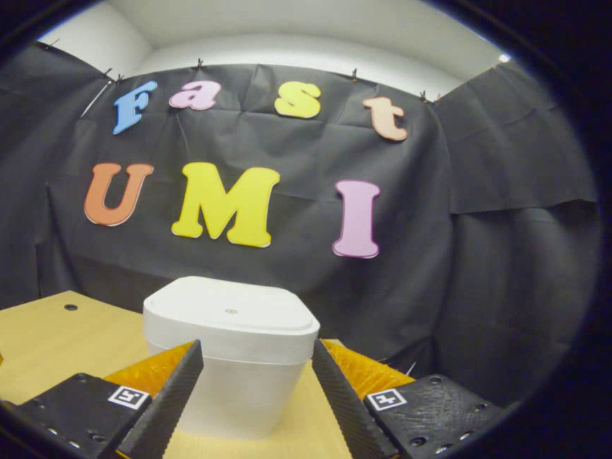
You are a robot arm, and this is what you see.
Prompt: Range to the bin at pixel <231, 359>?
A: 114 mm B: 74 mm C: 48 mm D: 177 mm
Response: D

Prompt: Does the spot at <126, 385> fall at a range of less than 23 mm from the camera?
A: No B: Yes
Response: A

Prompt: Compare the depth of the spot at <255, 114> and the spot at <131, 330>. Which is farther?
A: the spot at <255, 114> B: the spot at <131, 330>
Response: A

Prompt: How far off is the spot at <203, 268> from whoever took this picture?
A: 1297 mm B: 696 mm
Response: B

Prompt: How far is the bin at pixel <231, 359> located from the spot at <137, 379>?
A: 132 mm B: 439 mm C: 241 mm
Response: A

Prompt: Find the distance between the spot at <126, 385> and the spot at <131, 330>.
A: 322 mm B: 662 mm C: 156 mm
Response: B

